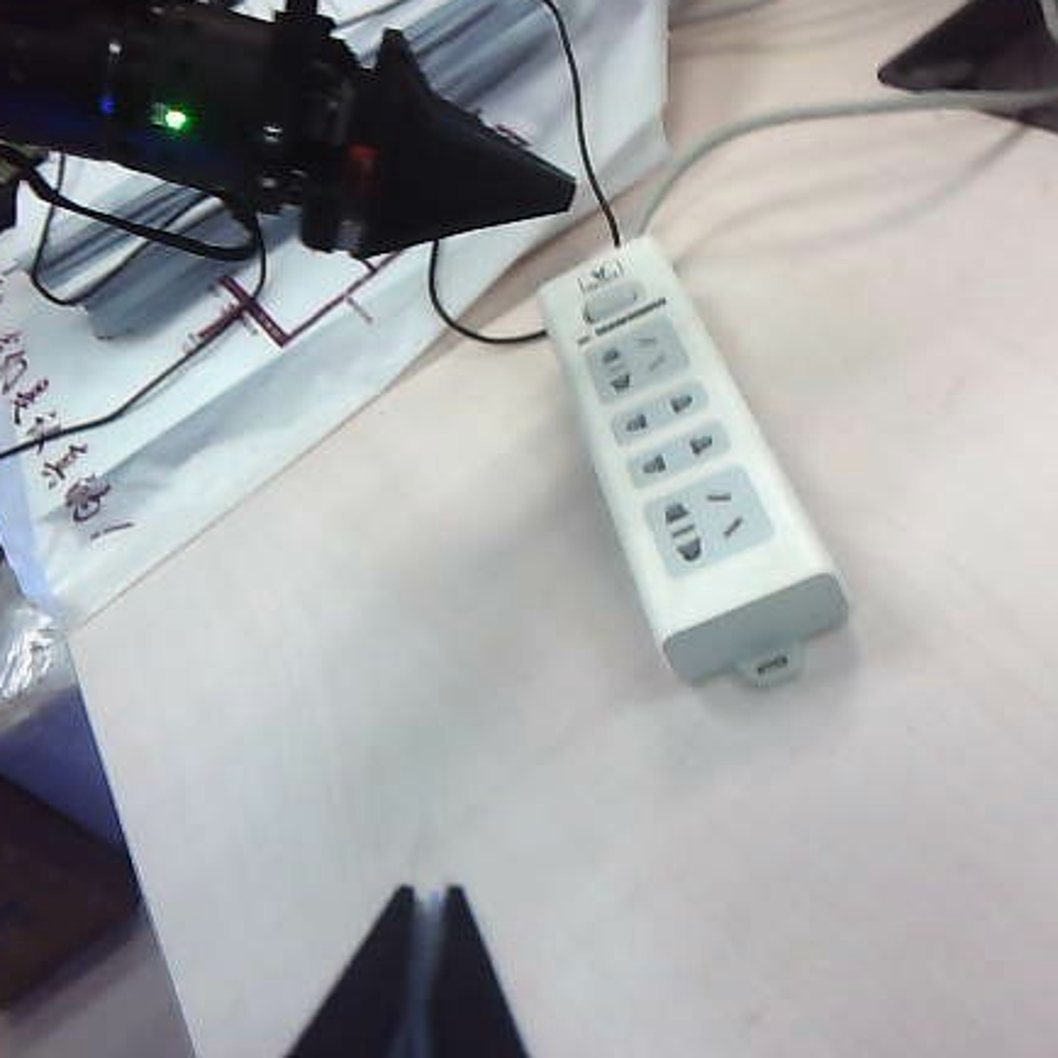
[request] will need to grip the power strip at column 730, row 564, how wide is it
[reply] 2.1in
[request] Of the two, the button at column 605, row 303 and the power strip at column 730, row 564, which is closest to the camera?
[reply] the power strip
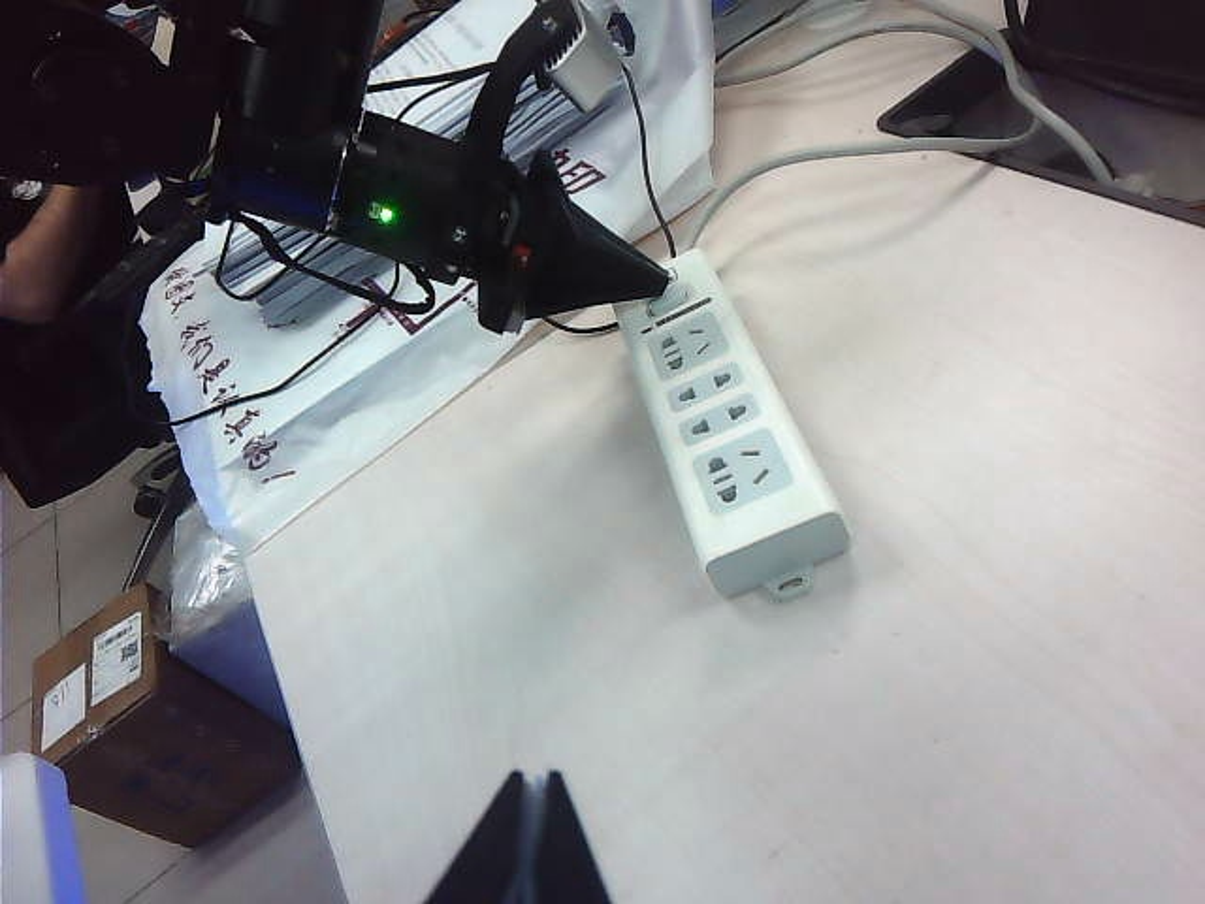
[request] Of the two, the cardboard box at column 157, row 748 and the power strip at column 755, row 498, which is closest to the camera?
[reply] the power strip
